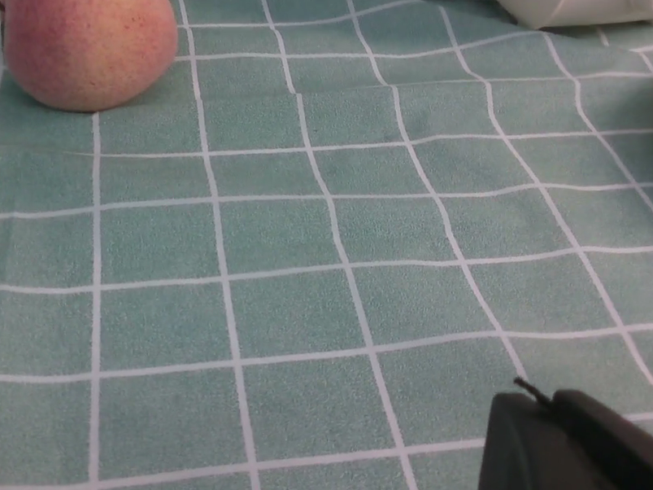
(1) What is the distance between the camera and point 243,483 (inches)? Roughly is fine.
Solution: approximately 8 in
(2) What's the distance from my viewpoint to point 9,199 (inches)? Roughly is fine.
Solution: approximately 10 in
(3) In terms of depth, which comes first from the camera: point 63,305 or point 557,229?
Solution: point 63,305
